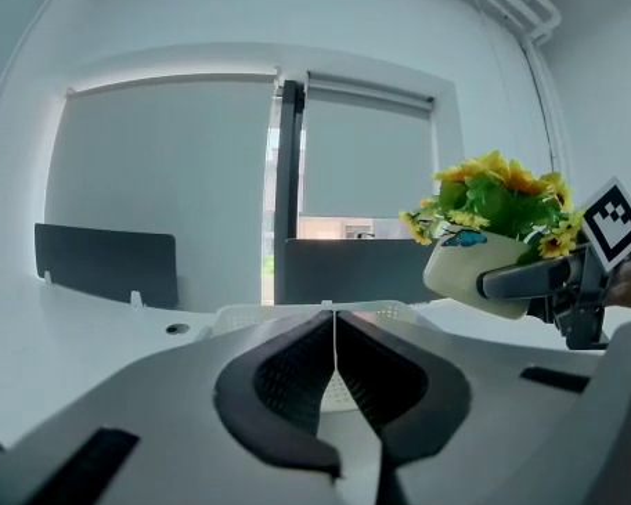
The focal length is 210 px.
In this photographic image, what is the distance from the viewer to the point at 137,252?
1.890 feet

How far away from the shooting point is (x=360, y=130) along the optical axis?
0.846m

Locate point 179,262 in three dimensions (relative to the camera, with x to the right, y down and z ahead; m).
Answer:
(-0.537, 0.054, 0.768)

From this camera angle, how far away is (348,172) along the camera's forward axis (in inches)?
34.08

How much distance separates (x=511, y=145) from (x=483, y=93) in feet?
1.105

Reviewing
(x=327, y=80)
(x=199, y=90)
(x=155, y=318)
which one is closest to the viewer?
(x=155, y=318)

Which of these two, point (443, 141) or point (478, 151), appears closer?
point (478, 151)

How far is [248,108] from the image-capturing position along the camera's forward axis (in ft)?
2.370

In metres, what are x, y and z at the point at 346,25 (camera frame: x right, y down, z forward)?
(0.120, -0.978, 0.577)

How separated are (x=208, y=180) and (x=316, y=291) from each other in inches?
22.99

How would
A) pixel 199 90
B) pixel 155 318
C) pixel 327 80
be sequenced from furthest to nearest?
pixel 327 80 → pixel 199 90 → pixel 155 318

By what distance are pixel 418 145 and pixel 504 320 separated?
86.4 centimetres

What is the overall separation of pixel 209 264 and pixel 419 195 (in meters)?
0.998

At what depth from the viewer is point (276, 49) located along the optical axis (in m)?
0.585

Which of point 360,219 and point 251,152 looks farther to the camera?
point 360,219

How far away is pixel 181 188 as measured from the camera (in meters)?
0.732

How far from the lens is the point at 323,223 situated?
969mm

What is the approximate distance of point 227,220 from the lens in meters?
0.776

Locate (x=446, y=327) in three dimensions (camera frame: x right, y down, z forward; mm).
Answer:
(378, 235, 555)

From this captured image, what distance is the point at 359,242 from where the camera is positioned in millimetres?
638

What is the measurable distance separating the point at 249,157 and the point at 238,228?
0.288 metres

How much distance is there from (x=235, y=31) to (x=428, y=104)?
101.2cm
